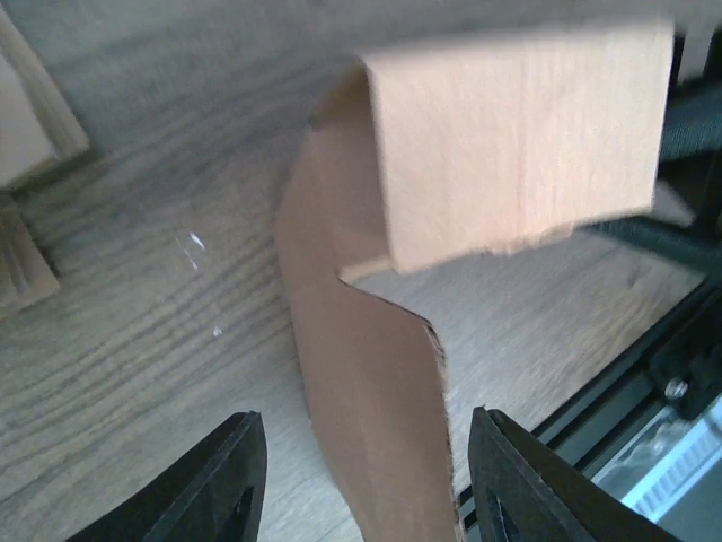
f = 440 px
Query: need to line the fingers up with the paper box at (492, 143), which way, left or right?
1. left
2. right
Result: 2. right
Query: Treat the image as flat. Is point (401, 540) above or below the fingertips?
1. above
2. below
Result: 2. below
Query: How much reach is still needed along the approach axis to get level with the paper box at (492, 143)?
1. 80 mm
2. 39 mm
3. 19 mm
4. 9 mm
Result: 2. 39 mm
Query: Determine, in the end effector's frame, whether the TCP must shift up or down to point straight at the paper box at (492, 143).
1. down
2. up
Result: 2. up
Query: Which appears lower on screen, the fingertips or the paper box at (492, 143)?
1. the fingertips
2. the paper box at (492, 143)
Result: 1. the fingertips
